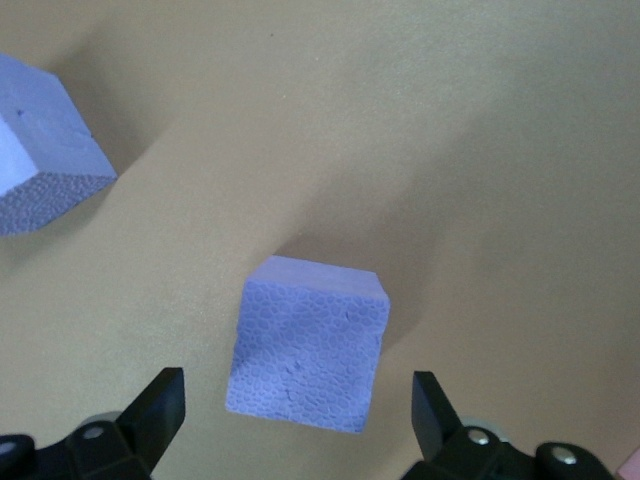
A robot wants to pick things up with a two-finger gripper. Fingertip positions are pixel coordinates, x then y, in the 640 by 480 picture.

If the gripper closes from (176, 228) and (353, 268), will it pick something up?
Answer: No

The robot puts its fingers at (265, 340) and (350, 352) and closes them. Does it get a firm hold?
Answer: No

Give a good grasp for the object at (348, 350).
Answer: [[226, 317], [394, 345]]

